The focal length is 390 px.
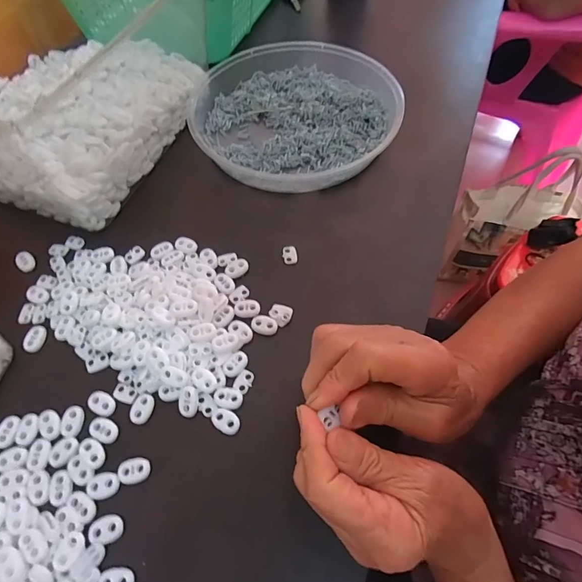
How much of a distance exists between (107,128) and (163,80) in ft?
0.323

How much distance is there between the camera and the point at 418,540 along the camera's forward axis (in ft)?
0.631

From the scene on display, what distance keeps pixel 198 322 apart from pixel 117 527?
0.508ft

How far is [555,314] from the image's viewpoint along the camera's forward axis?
11.95 inches

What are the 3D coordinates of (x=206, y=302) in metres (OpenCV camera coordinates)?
(-0.073, 0.010, 0.328)

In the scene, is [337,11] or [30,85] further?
[337,11]

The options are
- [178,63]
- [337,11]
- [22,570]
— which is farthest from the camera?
[337,11]

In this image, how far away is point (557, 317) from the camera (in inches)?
11.89

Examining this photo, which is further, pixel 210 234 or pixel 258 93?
pixel 258 93

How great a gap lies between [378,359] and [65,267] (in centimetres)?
31.7

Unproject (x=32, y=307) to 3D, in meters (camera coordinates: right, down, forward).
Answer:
(-0.239, 0.015, 0.348)

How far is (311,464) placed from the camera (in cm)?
20.7

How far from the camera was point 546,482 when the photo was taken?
25.4 cm

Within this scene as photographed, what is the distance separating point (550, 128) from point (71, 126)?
4.069 ft

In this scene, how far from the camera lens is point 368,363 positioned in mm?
210

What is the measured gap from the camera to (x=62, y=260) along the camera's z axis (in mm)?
375

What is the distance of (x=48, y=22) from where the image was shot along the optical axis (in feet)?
1.794

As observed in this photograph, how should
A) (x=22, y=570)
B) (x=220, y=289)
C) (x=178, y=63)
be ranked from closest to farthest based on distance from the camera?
(x=22, y=570) → (x=220, y=289) → (x=178, y=63)

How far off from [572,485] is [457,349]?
0.330ft

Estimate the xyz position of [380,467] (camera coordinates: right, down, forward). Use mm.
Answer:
(48, 95, 213)

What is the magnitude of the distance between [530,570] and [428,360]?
14.8cm

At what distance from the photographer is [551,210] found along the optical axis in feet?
3.635
